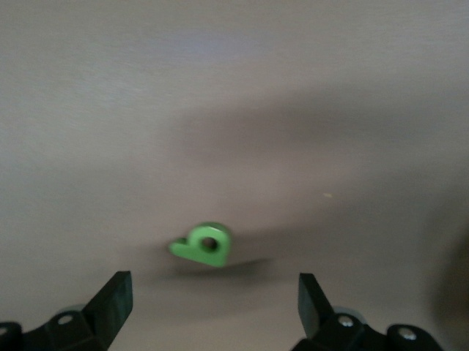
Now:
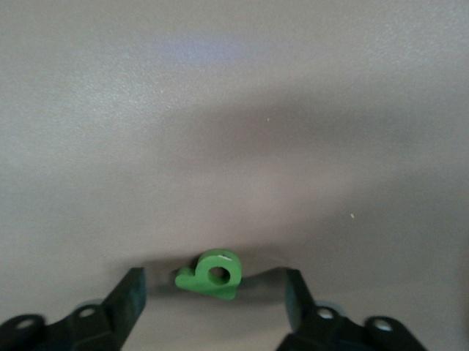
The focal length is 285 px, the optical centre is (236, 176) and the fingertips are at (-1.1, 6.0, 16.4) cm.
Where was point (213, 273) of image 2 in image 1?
[204, 243]
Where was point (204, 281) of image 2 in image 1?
[195, 249]
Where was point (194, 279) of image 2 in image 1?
[186, 247]
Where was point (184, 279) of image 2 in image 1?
[177, 247]
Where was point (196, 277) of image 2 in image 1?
[187, 245]
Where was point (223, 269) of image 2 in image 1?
[213, 239]
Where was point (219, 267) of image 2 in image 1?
[209, 237]
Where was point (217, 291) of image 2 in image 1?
[206, 258]
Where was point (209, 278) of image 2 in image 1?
[199, 247]
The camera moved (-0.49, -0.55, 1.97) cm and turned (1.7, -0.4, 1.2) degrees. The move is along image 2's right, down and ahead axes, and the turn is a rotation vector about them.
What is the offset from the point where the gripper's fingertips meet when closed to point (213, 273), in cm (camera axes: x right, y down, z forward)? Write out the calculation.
Same point in image 1: (204, 243)
Lens distortion: small
With the camera's turn undone = (204, 243) rotated by (-1.7, 0.4, -1.2) degrees = (207, 253)
Disparity in y = 253 - 273 = -20 px
Pixels from centre = 253 - 176 = 77 px
Depth = (focal length * move down - pixels from centre * move ahead) / disparity = (285 * (-0.55) - 77 * 1.97) / (-20) = (-156.75 - 151.69) / (-20) = -308.44 / (-20) = 15.4 cm
Right of the camera = (x - centre x) * depth / focal length = (213 - 236) * 15.4 / 285 = -1.2 cm
Down from the camera = (y - centre y) * depth / focal length = (273 - 176) * 15.4 / 285 = 5.2 cm
Offset = (right, down, depth) - fingertips = (-1.2, 5.2, 15.4) - (-1.1, 6.0, 16.4) = (-0.1, -0.8, -1.0) cm
Between the fingers? yes
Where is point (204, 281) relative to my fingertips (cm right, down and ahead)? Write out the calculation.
Same point in image 1: (195, 249)
Lens distortion: small
With the camera's turn undone = (195, 249) rotated by (-1.7, 0.4, -1.2) degrees = (198, 259)
Disparity in y = 259 - 281 = -22 px
Pixels from centre = 259 - 176 = 83 px
Depth = (focal length * move down - pixels from centre * move ahead) / disparity = (285 * (-0.55) - 83 * 1.97) / (-22) = (-156.75 - 163.51) / (-22) = -320.26 / (-22) = 14.6 cm
Right of the camera = (x - centre x) * depth / focal length = (204 - 236) * 14.6 / 285 = -1.6 cm
Down from the camera = (y - centre y) * depth / focal length = (281 - 176) * 14.6 / 285 = 5.4 cm
Offset = (right, down, depth) - fingertips = (-1.6, 5.4, 14.6) - (-1.1, 6.0, 16.4) = (-0.5, -0.6, -1.8) cm
Between the fingers? yes
